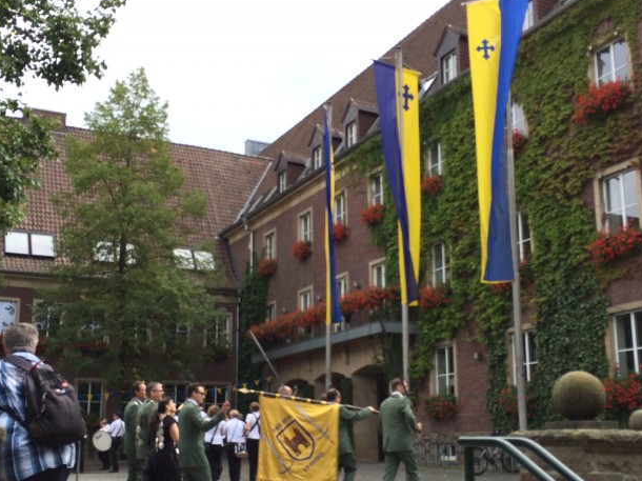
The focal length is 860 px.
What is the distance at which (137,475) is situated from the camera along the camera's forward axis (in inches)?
447

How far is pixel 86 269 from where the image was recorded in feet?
103

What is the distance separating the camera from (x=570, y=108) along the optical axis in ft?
70.5

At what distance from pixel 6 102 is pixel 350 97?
2348 cm

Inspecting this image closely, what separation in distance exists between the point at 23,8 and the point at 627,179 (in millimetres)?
13471

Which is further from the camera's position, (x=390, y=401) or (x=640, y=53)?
(x=640, y=53)

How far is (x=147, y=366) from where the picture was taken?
3180 cm

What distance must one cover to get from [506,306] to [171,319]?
13.4 m

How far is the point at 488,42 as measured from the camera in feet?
53.7

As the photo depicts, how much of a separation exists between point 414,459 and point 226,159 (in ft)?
119

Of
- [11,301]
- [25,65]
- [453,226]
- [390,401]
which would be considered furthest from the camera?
[11,301]

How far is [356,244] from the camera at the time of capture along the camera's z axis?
1212 inches

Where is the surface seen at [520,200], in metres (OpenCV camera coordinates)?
(5.25, -1.04, 22.74)

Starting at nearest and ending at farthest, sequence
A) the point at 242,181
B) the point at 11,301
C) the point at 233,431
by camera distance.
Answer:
the point at 233,431
the point at 11,301
the point at 242,181

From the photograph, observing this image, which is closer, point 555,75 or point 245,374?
point 555,75

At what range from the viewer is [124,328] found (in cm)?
3016

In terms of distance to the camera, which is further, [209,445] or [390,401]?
[209,445]

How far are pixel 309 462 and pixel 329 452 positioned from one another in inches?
13.4

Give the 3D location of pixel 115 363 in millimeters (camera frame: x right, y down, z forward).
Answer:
(-7377, 4416, 30485)

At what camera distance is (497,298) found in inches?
908

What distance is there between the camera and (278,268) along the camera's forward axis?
37116 mm

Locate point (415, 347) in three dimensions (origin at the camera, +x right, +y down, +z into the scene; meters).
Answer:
(2.93, 3.35, 26.64)

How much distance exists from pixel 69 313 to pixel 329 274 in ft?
37.8
